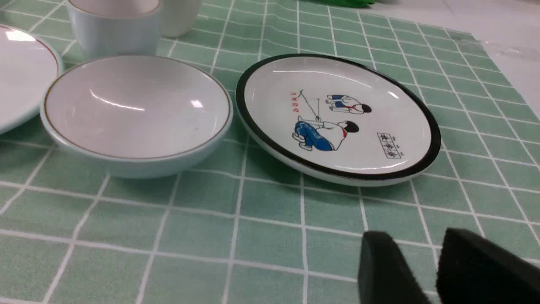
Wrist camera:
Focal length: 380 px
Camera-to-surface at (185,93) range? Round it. about 0.33 metres
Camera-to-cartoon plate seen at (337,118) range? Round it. about 0.34 metres
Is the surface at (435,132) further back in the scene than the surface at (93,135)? yes
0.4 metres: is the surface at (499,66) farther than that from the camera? yes
